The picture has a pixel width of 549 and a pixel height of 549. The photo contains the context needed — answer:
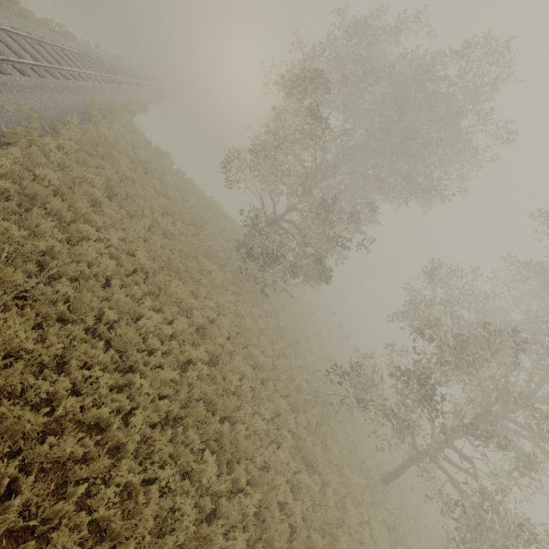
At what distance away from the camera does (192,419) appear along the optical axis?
23.2 ft

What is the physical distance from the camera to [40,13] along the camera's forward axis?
21.5 m

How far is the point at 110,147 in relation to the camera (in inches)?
563

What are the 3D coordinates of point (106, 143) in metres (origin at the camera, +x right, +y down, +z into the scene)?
(-8.14, -6.35, 13.32)

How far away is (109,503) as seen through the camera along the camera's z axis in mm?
4520

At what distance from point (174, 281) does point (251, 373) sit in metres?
4.62

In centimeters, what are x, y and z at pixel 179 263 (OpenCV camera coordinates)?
(-398, -45, 1152)

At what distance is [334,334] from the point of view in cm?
2878

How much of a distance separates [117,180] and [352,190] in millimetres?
14136

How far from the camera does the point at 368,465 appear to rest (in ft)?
46.3

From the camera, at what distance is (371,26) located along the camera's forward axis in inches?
623

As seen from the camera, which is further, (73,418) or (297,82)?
(297,82)

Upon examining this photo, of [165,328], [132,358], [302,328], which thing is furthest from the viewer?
[302,328]

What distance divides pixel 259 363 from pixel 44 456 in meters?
7.90

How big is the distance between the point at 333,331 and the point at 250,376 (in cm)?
2235

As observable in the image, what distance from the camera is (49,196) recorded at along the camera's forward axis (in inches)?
296

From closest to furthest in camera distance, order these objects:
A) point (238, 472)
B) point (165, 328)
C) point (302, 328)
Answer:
point (238, 472)
point (165, 328)
point (302, 328)

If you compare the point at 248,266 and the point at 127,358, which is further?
the point at 248,266

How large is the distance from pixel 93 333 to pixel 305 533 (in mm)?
7619

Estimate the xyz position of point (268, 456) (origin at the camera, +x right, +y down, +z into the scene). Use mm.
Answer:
(-195, 5525, 8320)

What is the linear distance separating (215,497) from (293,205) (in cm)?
1611

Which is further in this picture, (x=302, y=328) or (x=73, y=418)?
(x=302, y=328)
